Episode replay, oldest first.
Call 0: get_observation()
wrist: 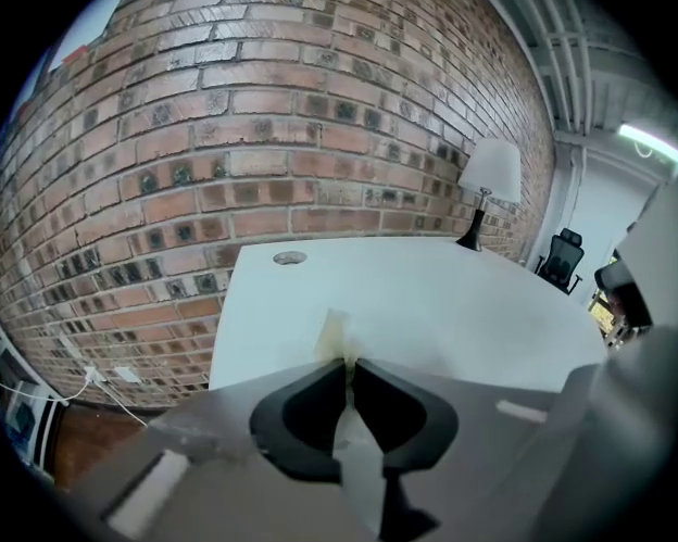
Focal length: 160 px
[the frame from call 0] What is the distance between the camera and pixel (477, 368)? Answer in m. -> 0.109 meters.
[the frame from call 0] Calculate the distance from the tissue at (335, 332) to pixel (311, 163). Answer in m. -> 0.329 meters.
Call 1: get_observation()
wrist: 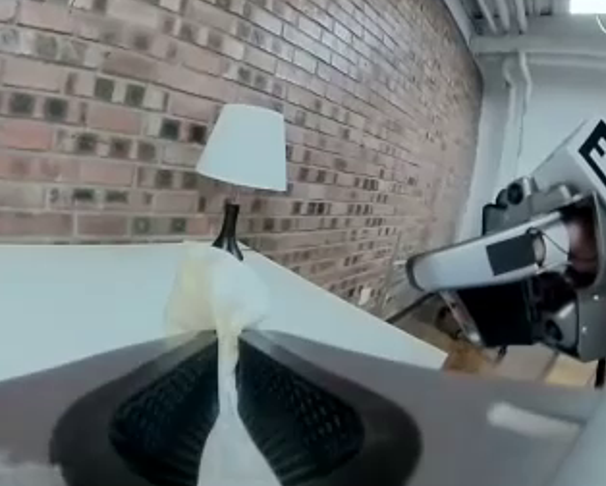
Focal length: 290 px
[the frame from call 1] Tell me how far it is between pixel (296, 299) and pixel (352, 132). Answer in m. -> 0.806 meters.
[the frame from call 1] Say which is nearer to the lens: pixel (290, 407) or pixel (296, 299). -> Pixel (290, 407).
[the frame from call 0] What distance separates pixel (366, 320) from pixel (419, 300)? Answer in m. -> 0.086 meters.
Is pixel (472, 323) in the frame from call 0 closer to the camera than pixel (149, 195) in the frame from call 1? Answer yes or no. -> Yes.
